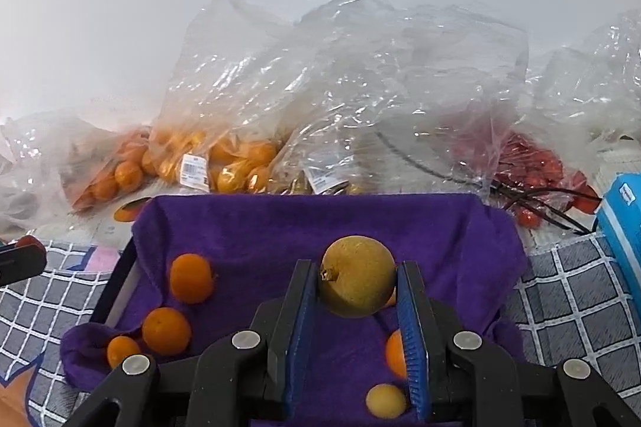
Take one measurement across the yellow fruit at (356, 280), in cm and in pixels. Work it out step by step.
Real size: about 2.7 cm
Edge pixels: (353, 317), (361, 236)
Size in pixels = sqrt((361 - 353)^2 + (317 - 236)^2) = 81 px
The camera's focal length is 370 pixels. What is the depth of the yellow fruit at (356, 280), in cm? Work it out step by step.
Depth = focal length * real size / size in pixels = 370 * 2.7 / 81 = 12.3 cm
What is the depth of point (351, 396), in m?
0.217
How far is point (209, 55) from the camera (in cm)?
33.9
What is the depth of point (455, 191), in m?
0.327
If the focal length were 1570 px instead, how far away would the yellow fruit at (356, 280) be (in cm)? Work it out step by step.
Depth = focal length * real size / size in pixels = 1570 * 2.7 / 81 = 52.3 cm
